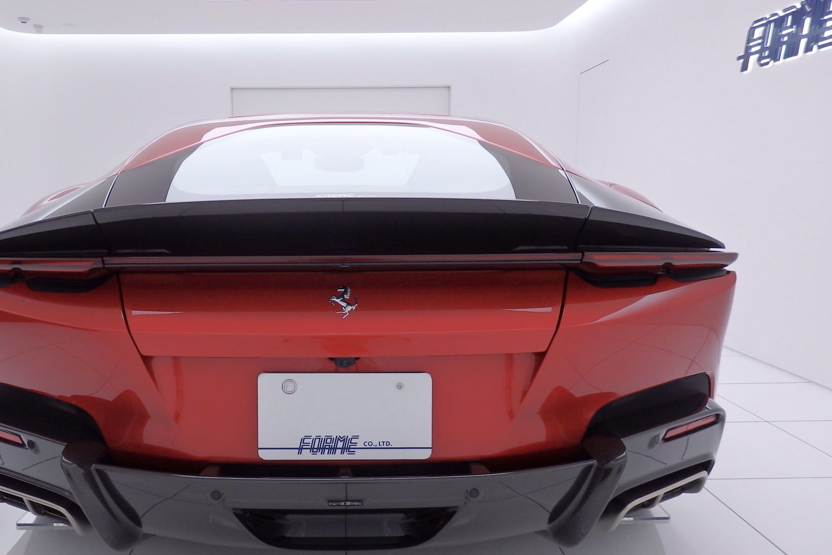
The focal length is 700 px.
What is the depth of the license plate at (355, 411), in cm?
133.5
